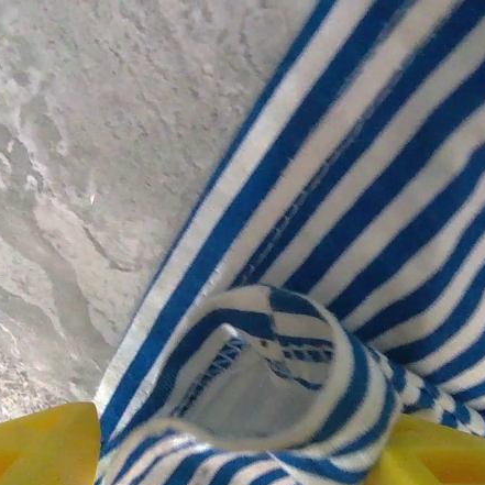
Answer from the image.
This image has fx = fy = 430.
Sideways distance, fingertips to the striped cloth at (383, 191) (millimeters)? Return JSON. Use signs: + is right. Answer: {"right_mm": 30}
